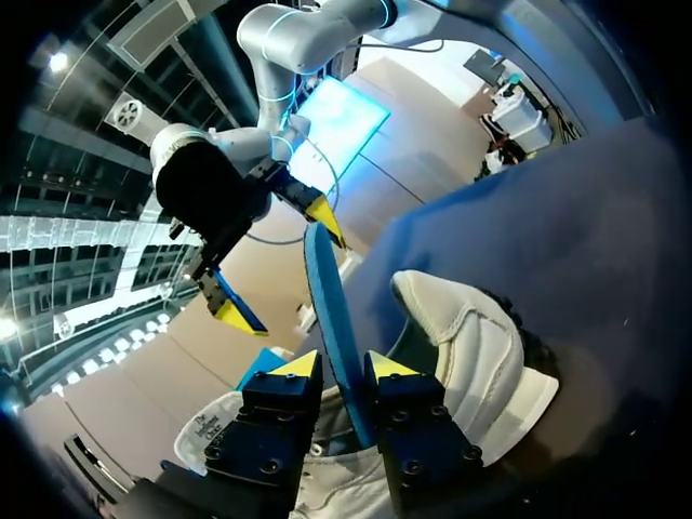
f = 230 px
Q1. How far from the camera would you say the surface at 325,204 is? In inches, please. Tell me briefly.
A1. The surface at 325,204 is at a depth of 6.4 in.

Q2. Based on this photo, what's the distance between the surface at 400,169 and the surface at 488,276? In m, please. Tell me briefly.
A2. Straight-line distance, the surface at 400,169 to the surface at 488,276: 2.074 m.

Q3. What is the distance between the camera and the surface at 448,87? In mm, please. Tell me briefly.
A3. The depth of the surface at 448,87 is 1945 mm.

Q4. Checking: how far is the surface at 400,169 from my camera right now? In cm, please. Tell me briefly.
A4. In this image, the depth of the surface at 400,169 is roughly 203.2 cm.

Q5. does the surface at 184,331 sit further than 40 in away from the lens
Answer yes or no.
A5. Yes

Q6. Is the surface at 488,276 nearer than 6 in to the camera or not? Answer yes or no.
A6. No

